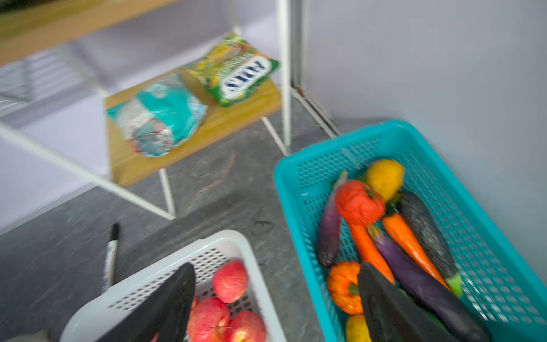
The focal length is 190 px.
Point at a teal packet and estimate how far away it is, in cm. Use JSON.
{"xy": [156, 120], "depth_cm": 28.1}
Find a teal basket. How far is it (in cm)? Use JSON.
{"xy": [504, 290], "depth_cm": 25.7}
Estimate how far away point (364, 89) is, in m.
0.403
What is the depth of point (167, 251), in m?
0.388
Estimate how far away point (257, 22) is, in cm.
43.7
